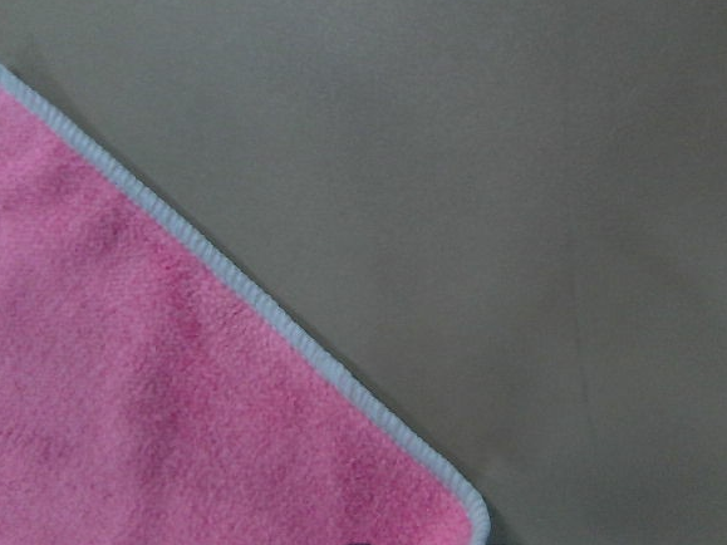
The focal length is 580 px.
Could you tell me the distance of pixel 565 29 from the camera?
0.15 metres

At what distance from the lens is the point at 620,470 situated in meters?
0.16

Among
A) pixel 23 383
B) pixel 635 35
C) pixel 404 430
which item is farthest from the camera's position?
pixel 23 383

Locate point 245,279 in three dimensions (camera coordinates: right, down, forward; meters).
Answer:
(-0.036, 0.002, 0.178)

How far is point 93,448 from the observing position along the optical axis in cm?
19.5

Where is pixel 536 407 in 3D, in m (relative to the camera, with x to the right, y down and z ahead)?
(0.050, 0.039, 0.166)

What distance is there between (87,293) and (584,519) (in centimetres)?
16.8

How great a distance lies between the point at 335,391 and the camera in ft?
0.57

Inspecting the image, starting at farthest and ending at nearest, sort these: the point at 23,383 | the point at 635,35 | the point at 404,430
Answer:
the point at 23,383, the point at 404,430, the point at 635,35

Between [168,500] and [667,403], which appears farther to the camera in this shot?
[168,500]

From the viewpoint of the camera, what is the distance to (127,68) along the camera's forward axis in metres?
0.17

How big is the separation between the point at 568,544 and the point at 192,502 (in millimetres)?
117

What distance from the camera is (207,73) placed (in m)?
0.17

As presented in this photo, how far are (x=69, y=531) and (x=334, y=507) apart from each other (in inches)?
3.79

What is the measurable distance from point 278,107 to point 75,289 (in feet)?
0.29

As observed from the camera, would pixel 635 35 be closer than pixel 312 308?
Yes

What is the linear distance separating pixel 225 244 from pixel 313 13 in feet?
0.24

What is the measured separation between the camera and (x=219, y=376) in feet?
0.60

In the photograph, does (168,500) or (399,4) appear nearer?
(399,4)

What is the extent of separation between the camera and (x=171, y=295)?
7.14 inches

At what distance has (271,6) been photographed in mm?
163

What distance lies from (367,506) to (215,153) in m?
0.12

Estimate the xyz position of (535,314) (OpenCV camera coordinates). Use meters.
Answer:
(0.048, 0.012, 0.162)
